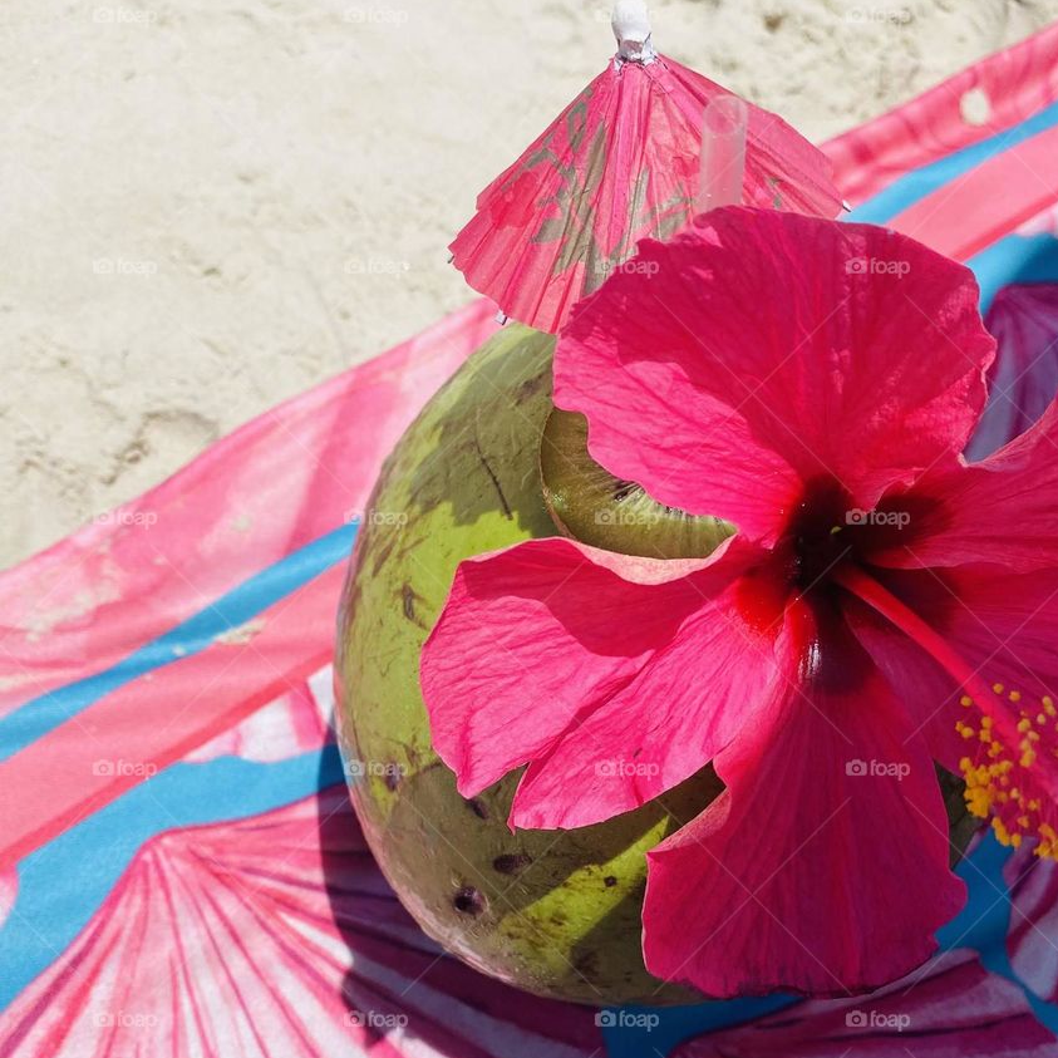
The spot at 244,874 and the hibiscus petal at 776,372 differ in depth, and the closer of them is the hibiscus petal at 776,372.
In this image, the depth of the green coconut at 384,712 is roughly 0.492 m.
How much farther the spot at 50,825 is than the spot at 877,541 from the camera: 0.213 m.
In camera coordinates, the spot at 650,311 has a depth of 0.390 m.
The pink paper cocktail umbrella at 630,178 and the spot at 50,825 sit about 0.301 m from each other.
The distance from the camera to the pink paper cocktail umbrella is 0.443 m.
